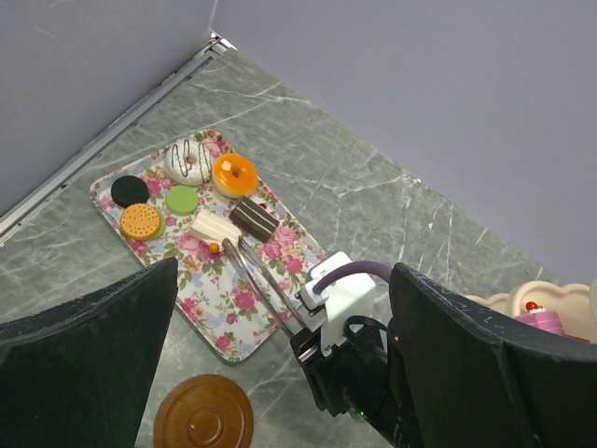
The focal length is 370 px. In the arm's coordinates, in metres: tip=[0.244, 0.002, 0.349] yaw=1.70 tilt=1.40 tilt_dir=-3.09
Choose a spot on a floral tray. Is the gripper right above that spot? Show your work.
Floral tray: pixel (216, 301)
Spot straight below the gripper: (175, 367)
Offset right in the picture ≈ 0.038 m
Offset up in the picture ≈ 0.085 m
Picture right, in the arm's axes = (cos(yaw), sin(yaw)) = (cos(1.70), sin(1.70)) = (-0.129, 0.992)
Picture up, in the arm's axes = (-sin(yaw), cos(yaw)) = (-0.992, -0.129)
Move = offset right × picture right + offset up × picture up = 0.038 × (-0.129, 0.992) + 0.085 × (-0.992, -0.129) = (-0.089, 0.027) m
New position = tip + move = (0.244, 0.002) + (-0.089, 0.027) = (0.155, 0.029) m
Length of the move = √((-0.089)² + 0.027²) = 0.093 m
Lined up (within 0.02 m)? 0.093 ≥ 0.02, so no
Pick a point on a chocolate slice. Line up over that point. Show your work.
Chocolate slice: pixel (247, 215)
Spot straight below the gripper: (175, 367)
Offset right in the picture ≈ 0.062 m
Offset up in the picture ≈ 0.204 m
Picture right, in the arm's axes = (cos(yaw), sin(yaw)) = (cos(1.70), sin(1.70)) = (-0.129, 0.992)
Picture up, in the arm's axes = (-sin(yaw), cos(yaw)) = (-0.992, -0.129)
Move = offset right × picture right + offset up × picture up = 0.062 × (-0.129, 0.992) + 0.204 × (-0.992, -0.129) = (-0.210, 0.035) m
New position = tip + move = (0.244, 0.002) + (-0.210, 0.035) = (0.034, 0.037) m
Length of the move = √((-0.210)² + 0.035²) = 0.213 m
Lined up to begin with (within 0.02 m)? 0.213 ≥ 0.02, so no
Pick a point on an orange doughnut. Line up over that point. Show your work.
Orange doughnut: pixel (233, 172)
Spot straight below the gripper: (175, 367)
Offset right in the picture ≈ 0.035 m
Offset up in the picture ≈ 0.269 m
Picture right, in the arm's axes = (cos(yaw), sin(yaw)) = (cos(1.70), sin(1.70)) = (-0.129, 0.992)
Picture up, in the arm's axes = (-sin(yaw), cos(yaw)) = (-0.992, -0.129)
Move = offset right × picture right + offset up × picture up = 0.035 × (-0.129, 0.992) + 0.269 × (-0.992, -0.129) = (-0.271, 0.000) m
New position = tip + move = (0.244, 0.002) + (-0.271, 0.000) = (-0.027, 0.002) m
Length of the move = √((-0.271)² + 0.000²) = 0.271 m
Lined up to begin with (within 0.02 m)? 0.271 ≥ 0.02, so no
